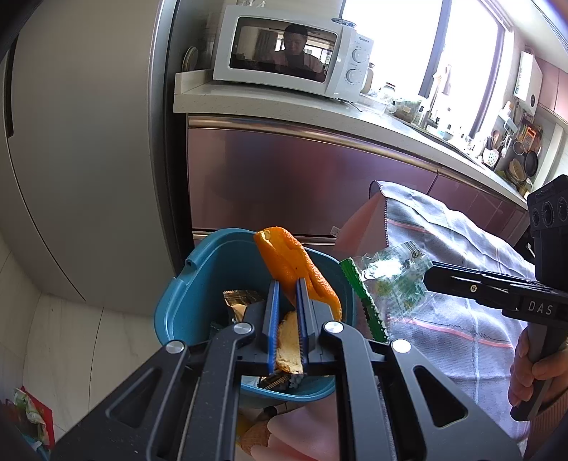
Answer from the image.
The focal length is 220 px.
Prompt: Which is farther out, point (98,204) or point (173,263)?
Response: Point (173,263) is further.

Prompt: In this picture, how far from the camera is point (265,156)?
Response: 46.1cm from the camera.

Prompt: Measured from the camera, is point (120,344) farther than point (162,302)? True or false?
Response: true

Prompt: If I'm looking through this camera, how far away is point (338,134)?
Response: Point (338,134) sits about 44.7cm away.

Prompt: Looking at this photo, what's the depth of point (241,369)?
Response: I'd estimate 6.4cm.

